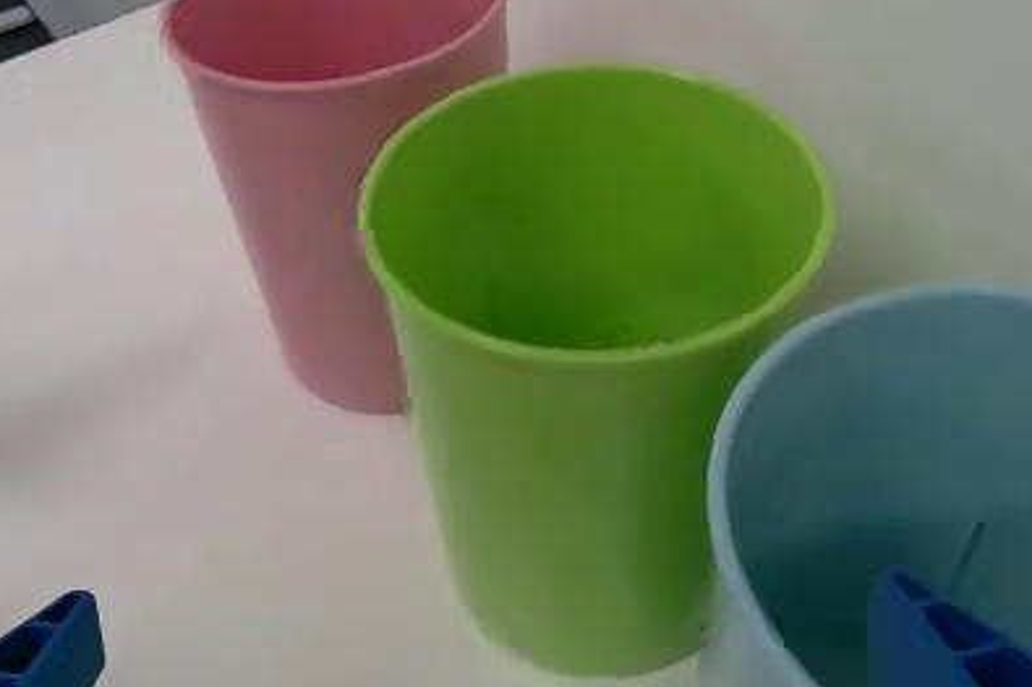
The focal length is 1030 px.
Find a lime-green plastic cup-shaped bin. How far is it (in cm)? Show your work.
Location: (570, 309)
Edge pixels: (470, 609), (643, 70)
Size in pixels = sqrt((643 - 470)^2 + (609 - 70)^2) = 566 px
Physical size ≈ 25.3 cm
Depth = focal length * physical size / size in pixels = 1030 * 25.3 / 566 = 46.0 cm
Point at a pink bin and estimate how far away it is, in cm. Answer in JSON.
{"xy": [267, 108], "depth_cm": 43.9}
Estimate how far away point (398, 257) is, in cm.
39.3
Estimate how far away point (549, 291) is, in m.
0.493
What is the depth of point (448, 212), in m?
0.429
